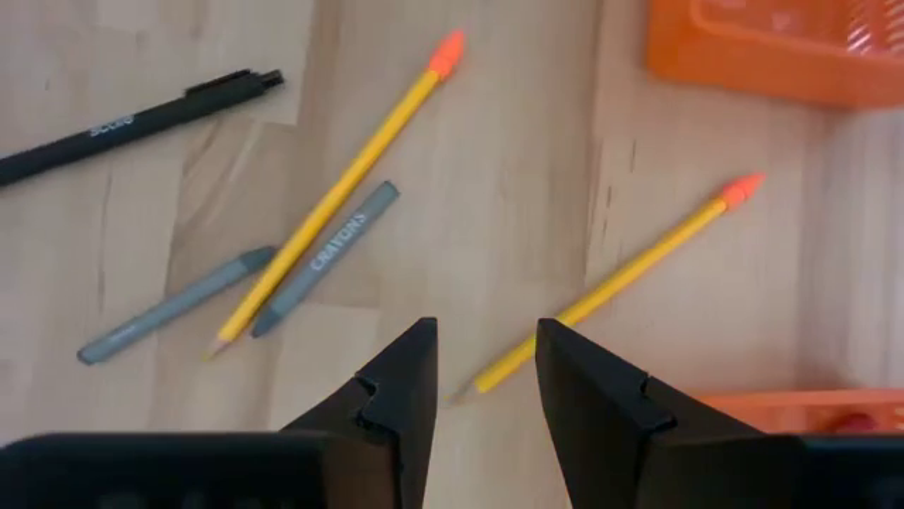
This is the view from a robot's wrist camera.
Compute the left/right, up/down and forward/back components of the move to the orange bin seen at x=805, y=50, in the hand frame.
For the jaws to reach the orange bin seen at x=805, y=50, they need to travel 5.0 in to the right, 2.7 in up and 3.8 in forward.

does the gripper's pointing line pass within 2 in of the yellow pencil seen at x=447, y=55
No.

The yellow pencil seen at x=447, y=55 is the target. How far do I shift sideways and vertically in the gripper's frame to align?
The in-plane displacement from the gripper axis to the yellow pencil seen at x=447, y=55 amounts to 0.5 in to the left and 2.7 in up.

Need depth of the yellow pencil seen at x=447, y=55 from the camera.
The scene depth at the yellow pencil seen at x=447, y=55 is 8.3 in.

